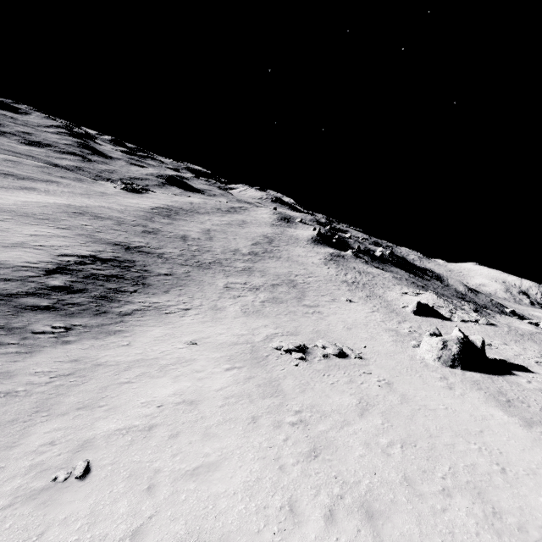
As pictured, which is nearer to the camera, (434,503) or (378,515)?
(378,515)

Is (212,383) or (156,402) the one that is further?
(212,383)

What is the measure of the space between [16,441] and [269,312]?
944 inches

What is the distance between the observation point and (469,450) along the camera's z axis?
11.1 metres

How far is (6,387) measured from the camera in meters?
11.6

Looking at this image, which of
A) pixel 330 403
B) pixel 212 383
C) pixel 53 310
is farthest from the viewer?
pixel 53 310

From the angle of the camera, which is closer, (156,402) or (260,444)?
(260,444)

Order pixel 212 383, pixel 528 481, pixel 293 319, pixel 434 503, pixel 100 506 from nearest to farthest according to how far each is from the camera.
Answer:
pixel 100 506, pixel 434 503, pixel 528 481, pixel 212 383, pixel 293 319

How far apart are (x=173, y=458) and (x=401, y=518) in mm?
7370

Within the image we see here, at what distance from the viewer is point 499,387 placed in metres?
17.7

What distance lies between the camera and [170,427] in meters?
11.0

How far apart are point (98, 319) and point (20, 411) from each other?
10.2m

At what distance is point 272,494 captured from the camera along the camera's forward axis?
327 inches

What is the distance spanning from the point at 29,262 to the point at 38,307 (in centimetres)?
866

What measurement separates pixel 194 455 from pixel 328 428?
5.65 metres

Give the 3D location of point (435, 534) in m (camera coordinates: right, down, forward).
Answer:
(4.52, 7.24, 7.43)

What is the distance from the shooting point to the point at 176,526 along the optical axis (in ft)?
23.5

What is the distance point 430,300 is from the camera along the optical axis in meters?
48.4

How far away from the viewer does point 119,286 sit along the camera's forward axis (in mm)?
27156

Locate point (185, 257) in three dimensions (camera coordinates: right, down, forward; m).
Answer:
(-14.40, -2.22, 45.84)

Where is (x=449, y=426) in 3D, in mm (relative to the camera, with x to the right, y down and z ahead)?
(8331, 7262, 12664)

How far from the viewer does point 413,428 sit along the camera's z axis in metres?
12.3

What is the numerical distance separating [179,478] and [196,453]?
1.14 meters
